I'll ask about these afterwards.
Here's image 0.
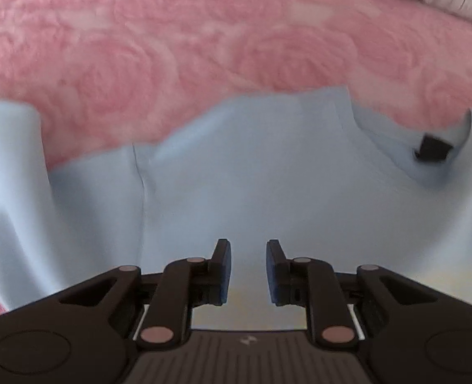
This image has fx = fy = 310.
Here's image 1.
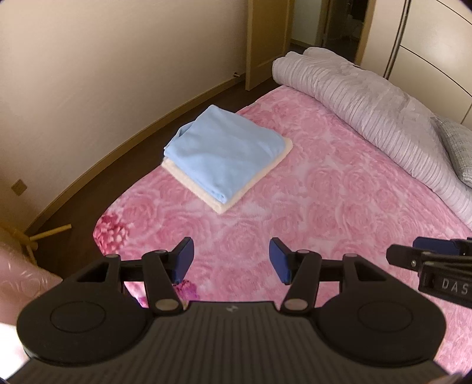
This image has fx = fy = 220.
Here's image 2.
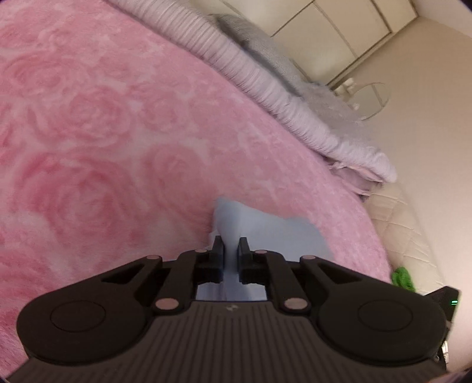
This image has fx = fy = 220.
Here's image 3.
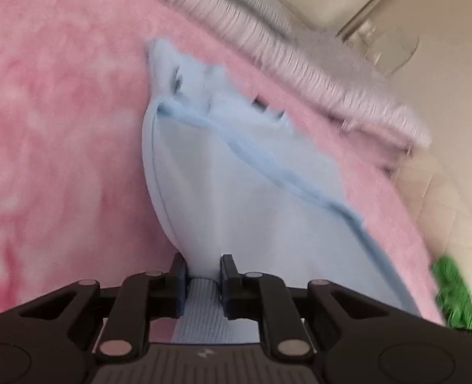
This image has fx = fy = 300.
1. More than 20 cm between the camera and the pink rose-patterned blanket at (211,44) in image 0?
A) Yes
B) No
A
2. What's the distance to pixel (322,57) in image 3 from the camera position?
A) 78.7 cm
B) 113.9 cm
B
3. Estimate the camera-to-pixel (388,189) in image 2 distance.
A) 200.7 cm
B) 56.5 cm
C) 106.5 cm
C
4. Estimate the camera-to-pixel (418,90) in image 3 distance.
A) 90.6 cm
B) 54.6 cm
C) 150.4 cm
C
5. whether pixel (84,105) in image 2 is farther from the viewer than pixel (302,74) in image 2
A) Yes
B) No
B
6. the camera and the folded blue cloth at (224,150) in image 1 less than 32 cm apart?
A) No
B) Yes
A
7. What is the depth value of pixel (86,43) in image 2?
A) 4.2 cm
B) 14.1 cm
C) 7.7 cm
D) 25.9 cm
D
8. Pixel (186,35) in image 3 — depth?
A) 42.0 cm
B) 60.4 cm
B
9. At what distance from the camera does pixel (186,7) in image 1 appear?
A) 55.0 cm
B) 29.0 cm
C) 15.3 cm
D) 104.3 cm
D
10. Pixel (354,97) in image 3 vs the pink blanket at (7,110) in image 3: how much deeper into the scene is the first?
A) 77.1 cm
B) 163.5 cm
A
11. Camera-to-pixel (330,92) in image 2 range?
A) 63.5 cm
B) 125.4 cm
B
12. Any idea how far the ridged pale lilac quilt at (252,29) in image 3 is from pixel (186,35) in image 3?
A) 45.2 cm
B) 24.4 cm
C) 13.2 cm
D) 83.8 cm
B
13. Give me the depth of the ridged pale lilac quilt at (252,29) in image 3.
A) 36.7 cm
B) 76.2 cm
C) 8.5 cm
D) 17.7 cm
B
